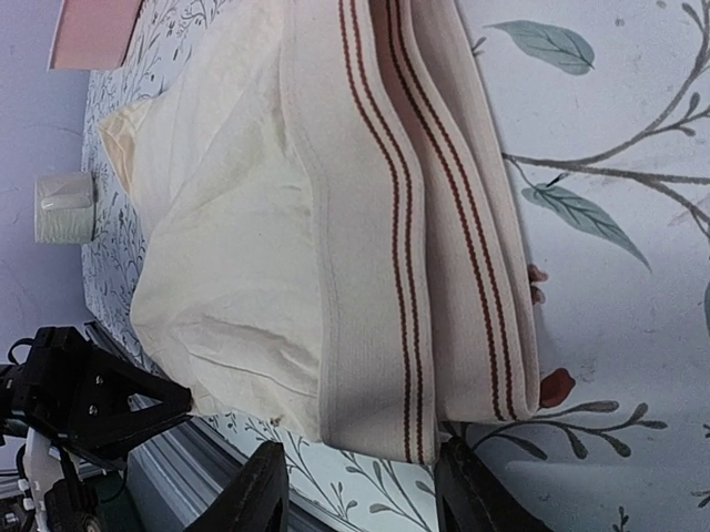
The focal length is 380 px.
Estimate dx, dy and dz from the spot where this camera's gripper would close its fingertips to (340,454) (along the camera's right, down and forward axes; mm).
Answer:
(-7, 17, 31)

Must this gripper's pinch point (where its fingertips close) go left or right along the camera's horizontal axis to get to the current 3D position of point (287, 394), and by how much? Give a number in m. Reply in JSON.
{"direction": "left", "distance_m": 0.023}

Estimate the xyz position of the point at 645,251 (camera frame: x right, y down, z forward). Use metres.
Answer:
(0.057, -0.002, 0.060)

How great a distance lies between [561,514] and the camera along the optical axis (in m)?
0.071

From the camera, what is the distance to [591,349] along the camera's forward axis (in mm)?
68

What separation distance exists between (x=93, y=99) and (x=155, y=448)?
50.9 cm

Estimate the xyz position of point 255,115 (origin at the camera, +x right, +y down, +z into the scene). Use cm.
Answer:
(-2.9, -4.3, 10.1)

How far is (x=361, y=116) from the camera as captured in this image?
82 mm

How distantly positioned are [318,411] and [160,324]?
5.47 inches

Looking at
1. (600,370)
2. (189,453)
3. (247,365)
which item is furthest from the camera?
(189,453)

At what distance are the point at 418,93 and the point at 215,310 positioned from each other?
0.120 meters

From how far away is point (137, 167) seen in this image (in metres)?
0.210

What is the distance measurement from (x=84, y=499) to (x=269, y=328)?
0.170 m

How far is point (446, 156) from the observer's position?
0.276ft

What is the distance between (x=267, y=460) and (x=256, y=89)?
0.100 meters

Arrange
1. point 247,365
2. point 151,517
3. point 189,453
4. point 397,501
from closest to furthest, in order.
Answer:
point 397,501 → point 247,365 → point 189,453 → point 151,517

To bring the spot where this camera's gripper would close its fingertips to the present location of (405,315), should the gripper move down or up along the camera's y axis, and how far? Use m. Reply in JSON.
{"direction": "up", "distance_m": 0.040}

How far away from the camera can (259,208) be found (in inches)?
4.72

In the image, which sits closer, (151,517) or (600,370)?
(600,370)

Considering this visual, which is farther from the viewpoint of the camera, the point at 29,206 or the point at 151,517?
the point at 29,206

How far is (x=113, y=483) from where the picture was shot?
1.700 feet

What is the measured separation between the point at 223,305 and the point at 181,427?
189mm

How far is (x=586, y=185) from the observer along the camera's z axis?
2.64 inches

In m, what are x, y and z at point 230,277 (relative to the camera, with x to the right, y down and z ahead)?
(-0.049, 0.006, 0.140)

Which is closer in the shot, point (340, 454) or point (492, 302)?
point (492, 302)

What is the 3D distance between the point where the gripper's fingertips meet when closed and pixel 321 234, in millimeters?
62

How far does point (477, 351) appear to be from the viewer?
8.2 cm
